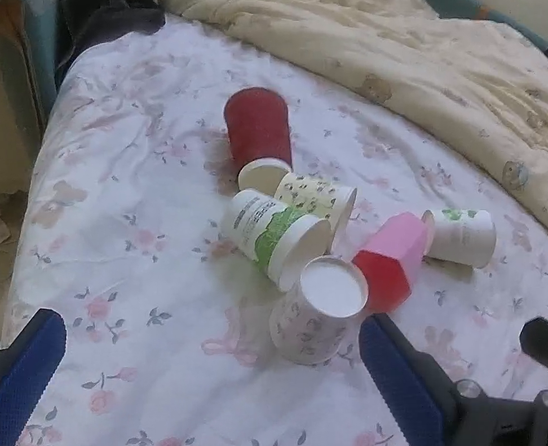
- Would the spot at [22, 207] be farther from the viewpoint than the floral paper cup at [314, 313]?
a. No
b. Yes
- b.
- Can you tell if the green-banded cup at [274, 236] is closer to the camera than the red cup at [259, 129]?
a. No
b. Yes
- b.
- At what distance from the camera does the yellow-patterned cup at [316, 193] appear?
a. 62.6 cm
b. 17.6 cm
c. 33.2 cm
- c.
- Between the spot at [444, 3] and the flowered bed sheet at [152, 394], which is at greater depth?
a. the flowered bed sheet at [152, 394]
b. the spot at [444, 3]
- b.
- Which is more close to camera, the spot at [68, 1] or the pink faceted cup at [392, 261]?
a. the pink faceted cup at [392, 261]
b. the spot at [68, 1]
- a.
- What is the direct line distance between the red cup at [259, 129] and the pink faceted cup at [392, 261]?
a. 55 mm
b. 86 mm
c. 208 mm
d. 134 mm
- c.
